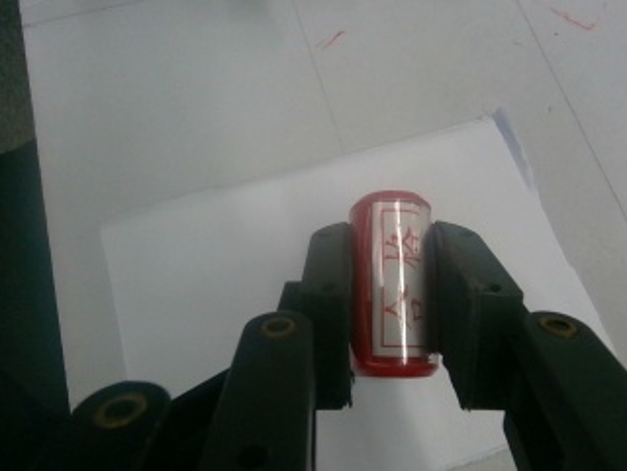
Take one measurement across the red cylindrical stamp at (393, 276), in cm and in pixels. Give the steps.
Actual span ≈ 4.4 cm
Endpoints: (392, 191), (395, 375)
Span in pixels = √((395 − 392)² + (375 − 191)²) = 184 px
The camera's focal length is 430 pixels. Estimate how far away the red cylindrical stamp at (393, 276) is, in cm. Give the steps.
Distance = focal length × actual span ÷ span in pixels = 430 × 4.4 ÷ 184 = 10.3 cm
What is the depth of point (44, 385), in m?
0.208
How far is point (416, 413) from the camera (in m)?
0.132
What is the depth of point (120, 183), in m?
0.152
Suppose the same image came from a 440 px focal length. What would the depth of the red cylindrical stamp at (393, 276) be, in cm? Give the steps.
Distance = focal length × actual span ÷ span in pixels = 440 × 4.4 ÷ 184 = 10.5 cm
